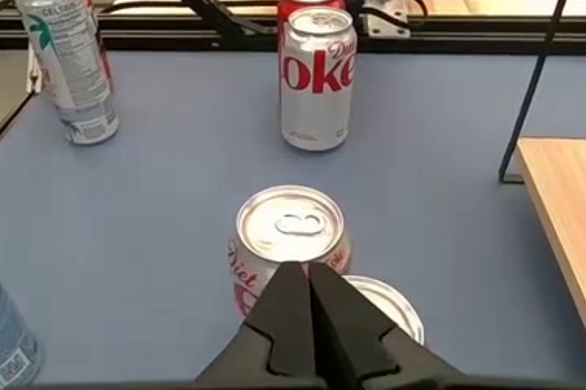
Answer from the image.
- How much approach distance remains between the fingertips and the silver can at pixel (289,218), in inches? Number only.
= 5.5
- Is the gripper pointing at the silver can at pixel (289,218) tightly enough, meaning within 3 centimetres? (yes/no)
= No
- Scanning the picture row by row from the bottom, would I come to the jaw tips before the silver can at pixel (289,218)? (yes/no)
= Yes
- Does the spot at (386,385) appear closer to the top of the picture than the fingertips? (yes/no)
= No
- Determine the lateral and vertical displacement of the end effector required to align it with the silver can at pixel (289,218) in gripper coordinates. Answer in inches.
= 0.2 to the right and 1.7 down
